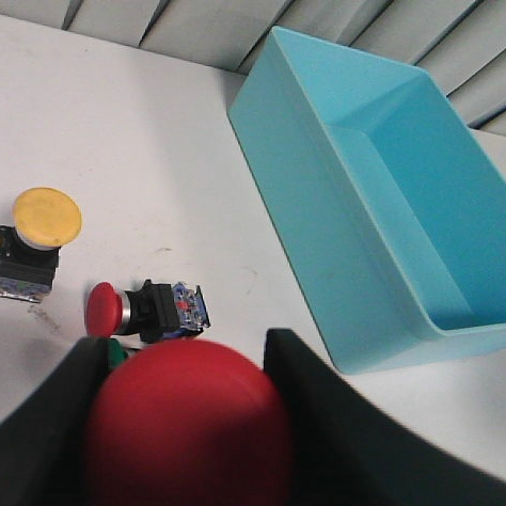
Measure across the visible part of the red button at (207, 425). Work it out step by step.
Physical size: about 3.5 cm
Opposite edges: (88, 425), (287, 425)
Apparent size = 287 - 88 = 199 px
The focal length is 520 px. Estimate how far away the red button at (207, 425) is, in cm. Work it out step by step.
Depth = focal length * physical size / apparent size = 520 * 3.5 / 199 = 9.1 cm
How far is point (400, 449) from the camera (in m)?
0.072
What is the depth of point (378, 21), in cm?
57.5
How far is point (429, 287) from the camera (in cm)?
52.5
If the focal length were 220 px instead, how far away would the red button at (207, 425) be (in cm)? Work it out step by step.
Depth = focal length * physical size / apparent size = 220 * 3.5 / 199 = 3.9 cm
